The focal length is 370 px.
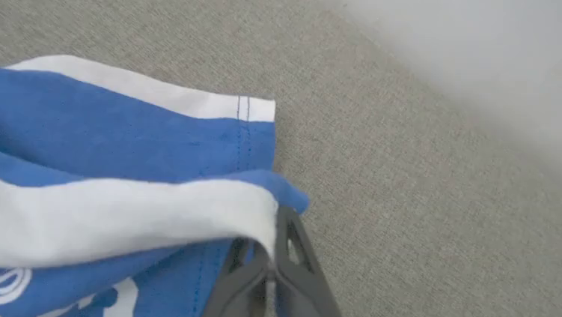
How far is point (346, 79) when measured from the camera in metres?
0.24

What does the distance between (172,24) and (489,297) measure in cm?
24.4

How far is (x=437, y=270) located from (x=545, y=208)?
0.10 metres

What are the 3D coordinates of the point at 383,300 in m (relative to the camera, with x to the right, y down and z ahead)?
(0.053, 0.073, 0.180)

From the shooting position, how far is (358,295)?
17.9 cm

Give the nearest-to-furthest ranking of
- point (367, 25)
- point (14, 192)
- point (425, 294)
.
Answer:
point (14, 192) → point (425, 294) → point (367, 25)

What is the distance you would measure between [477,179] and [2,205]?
24.3cm

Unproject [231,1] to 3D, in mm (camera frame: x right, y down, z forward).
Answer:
(-33, -103, 252)

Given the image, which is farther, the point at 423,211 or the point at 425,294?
the point at 423,211

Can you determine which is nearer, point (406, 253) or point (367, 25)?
point (406, 253)

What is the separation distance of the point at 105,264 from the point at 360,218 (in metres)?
0.13

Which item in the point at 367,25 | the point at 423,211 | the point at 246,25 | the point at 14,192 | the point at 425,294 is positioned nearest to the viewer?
the point at 14,192

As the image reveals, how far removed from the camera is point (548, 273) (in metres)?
0.21

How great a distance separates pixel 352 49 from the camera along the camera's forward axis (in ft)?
0.84

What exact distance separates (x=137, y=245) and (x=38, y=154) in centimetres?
6.9

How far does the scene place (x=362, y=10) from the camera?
34.1cm

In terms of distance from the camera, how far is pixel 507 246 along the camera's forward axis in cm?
21.0

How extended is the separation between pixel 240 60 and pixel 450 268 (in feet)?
0.56

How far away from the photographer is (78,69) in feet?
0.58

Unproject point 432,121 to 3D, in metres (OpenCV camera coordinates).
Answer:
(0.100, -0.024, 0.244)

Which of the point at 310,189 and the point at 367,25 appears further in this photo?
the point at 367,25

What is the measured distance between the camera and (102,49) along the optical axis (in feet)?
0.69

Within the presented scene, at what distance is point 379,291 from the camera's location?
0.597 ft
